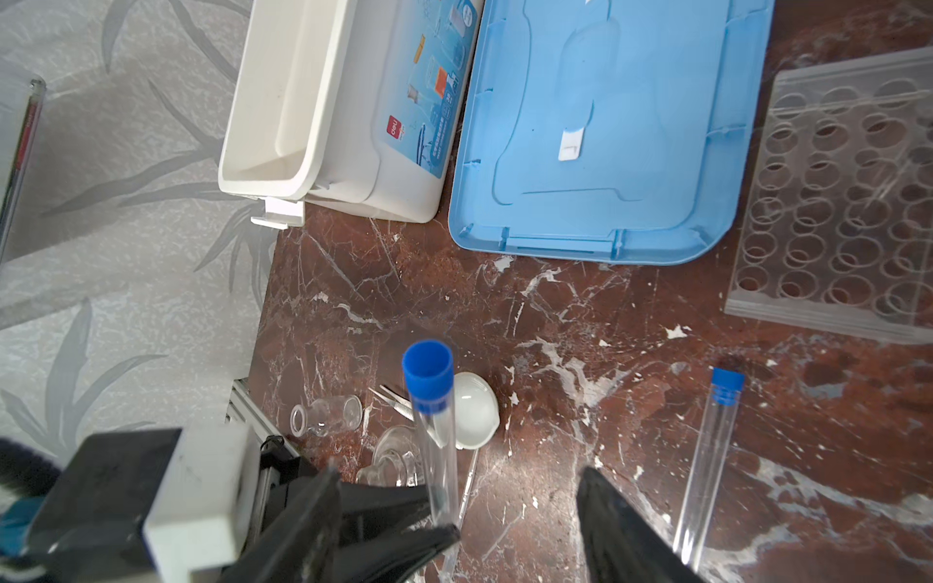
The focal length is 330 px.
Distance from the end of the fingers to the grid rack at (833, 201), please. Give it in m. 0.26
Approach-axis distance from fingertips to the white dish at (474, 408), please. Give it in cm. 18
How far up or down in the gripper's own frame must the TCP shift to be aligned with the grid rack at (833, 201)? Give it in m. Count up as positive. 0.05
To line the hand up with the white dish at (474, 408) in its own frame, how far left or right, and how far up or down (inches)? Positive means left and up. [-1, -6]
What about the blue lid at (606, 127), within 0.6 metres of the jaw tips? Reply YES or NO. YES
